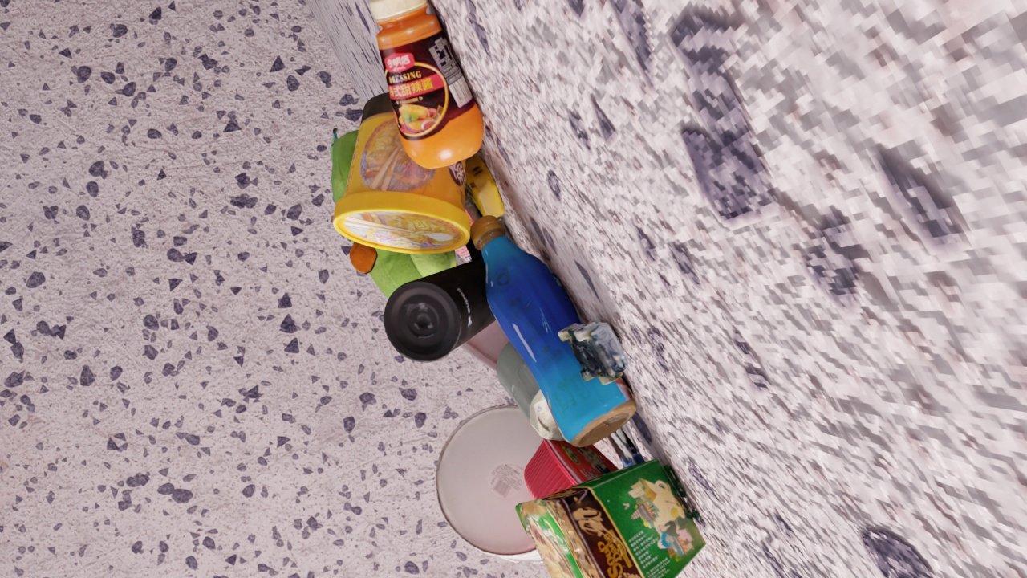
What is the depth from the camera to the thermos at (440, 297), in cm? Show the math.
Edges: (386, 334), (485, 274)
Actual size parallel to the image plane ≈ 11.1 cm
Size in pixels = √((485 − 386)² + (334 − 274)²) = 116 px
Focal length ≈ 740 px
Distance = focal length × actual size ÷ size in pixels = 740 × 11.1 ÷ 116 = 70.8 cm
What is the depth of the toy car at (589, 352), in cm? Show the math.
Edges: (574, 323), (608, 383)
Actual size parallel to the image plane ≈ 4.9 cm
Size in pixels = √((608 − 574)² + (383 − 323)²) = 69 px
Distance = focal length × actual size ÷ size in pixels = 740 × 4.9 ÷ 69 = 52.6 cm
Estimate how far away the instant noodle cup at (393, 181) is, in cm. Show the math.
Edges: (387, 93), (387, 250)
Actual size parallel to the image plane ≈ 14.0 cm
Size in pixels = 250 − 93 = 157 px
Distance = focal length × actual size ÷ size in pixels = 740 × 14.0 ÷ 157 = 66.0 cm
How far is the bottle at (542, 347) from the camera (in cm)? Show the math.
Edges: (485, 216), (607, 436)
Actual size parallel to the image plane ≈ 21.4 cm
Size in pixels = √((607 − 485)² + (436 − 216)²) = 252 px
Distance = focal length × actual size ÷ size in pixels = 740 × 21.4 ÷ 252 = 62.8 cm
